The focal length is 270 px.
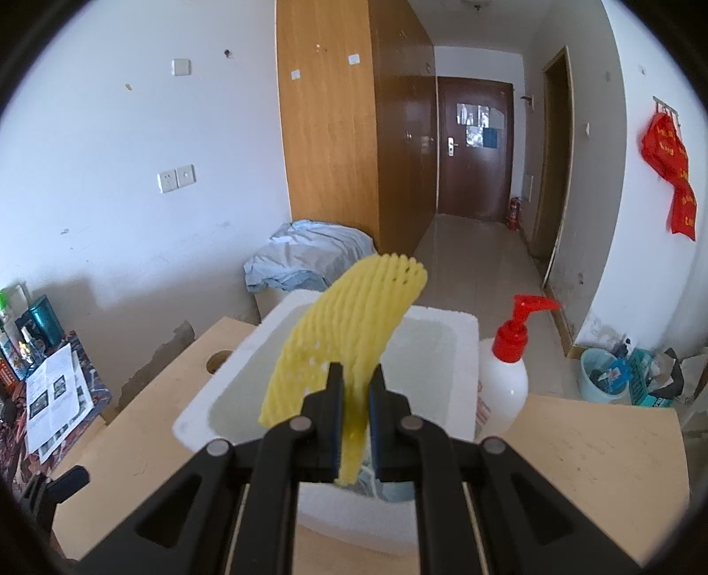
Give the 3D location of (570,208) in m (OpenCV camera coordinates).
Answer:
(1.515, -0.646, 1.375)

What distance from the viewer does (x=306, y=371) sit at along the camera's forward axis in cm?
12.9

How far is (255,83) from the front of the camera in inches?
40.57

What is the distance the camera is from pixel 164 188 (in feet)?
2.693

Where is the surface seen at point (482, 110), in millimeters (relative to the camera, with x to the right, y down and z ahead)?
(1647, -2461, 2573)

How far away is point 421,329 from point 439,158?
12.175 feet

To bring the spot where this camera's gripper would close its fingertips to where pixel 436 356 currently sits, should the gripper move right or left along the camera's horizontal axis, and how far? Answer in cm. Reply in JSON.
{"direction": "right", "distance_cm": 6.6}

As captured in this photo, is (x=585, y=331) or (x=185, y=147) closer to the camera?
(x=185, y=147)

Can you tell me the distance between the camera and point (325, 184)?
1.451 metres

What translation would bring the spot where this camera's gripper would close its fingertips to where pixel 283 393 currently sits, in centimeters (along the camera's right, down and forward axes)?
(-3.7, 1.1, 0.1)

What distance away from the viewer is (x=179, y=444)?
0.269 m

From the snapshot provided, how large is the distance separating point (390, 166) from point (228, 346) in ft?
4.718

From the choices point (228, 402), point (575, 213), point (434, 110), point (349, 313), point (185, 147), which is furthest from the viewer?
point (434, 110)

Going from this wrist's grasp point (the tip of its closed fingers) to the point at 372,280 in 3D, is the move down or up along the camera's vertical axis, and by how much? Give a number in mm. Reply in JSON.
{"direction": "up", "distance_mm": 46}

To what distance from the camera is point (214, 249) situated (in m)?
1.156

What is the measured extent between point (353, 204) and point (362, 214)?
0.077 m

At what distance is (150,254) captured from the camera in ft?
2.754

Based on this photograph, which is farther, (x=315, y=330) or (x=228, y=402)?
(x=228, y=402)

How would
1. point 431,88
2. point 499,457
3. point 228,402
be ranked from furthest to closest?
point 431,88, point 228,402, point 499,457

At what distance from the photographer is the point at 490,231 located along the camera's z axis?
3.008 meters

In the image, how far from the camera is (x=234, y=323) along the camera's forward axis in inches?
19.61

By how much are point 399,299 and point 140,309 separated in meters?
1.135

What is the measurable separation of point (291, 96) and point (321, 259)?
1000 millimetres

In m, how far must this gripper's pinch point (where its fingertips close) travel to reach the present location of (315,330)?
0.031

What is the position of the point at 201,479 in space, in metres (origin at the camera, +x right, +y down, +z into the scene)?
(-0.041, 0.047, 0.052)

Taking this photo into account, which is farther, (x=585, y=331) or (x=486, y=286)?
(x=486, y=286)

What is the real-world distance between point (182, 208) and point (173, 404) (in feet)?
3.068
